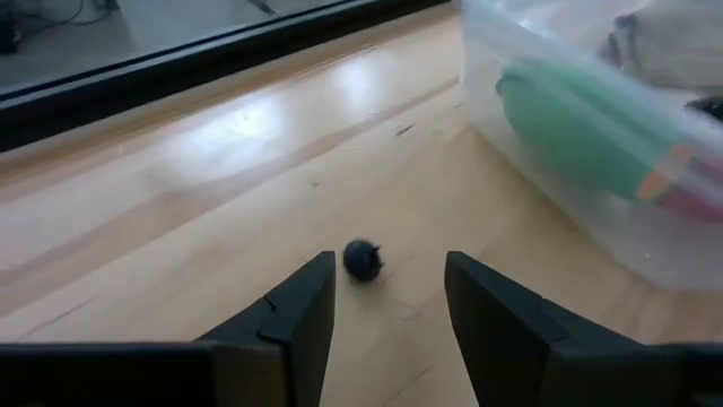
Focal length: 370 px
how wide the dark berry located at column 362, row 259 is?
16mm

